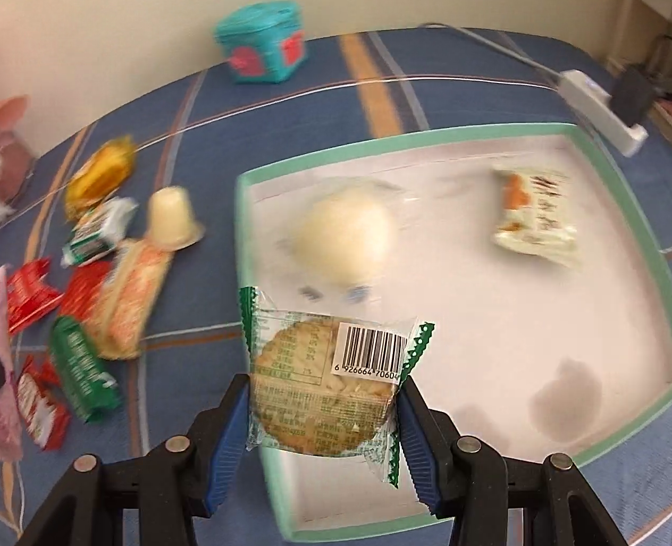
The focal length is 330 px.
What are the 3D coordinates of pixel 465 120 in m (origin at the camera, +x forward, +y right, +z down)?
(0.256, 0.118, -0.138)

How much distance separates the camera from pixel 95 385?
6.55 inches

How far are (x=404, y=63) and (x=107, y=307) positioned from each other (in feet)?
1.214

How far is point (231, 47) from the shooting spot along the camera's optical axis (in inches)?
11.05

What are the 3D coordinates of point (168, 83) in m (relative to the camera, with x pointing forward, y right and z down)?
(0.379, -0.242, -0.288)

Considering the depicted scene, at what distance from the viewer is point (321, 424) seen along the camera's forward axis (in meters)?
0.098

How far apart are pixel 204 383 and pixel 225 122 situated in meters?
0.252

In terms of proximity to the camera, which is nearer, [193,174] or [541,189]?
[541,189]

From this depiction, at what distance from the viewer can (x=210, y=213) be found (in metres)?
0.245

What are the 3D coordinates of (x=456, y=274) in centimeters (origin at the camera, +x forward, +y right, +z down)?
(19.8, 7.7, 0.0)

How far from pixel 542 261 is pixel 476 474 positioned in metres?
0.181

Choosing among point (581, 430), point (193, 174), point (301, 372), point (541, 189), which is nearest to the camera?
point (301, 372)

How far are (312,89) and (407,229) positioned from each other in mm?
195

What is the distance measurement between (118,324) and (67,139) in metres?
0.463

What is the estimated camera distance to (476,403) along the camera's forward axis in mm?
163

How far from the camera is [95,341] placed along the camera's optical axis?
0.609 feet

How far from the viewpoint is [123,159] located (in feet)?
0.882

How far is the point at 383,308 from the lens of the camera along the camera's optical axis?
0.194m

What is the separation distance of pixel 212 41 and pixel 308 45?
133mm

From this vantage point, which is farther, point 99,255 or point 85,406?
point 99,255

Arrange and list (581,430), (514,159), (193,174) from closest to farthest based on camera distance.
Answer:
1. (581,430)
2. (514,159)
3. (193,174)

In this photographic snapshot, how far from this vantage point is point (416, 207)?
0.222 m
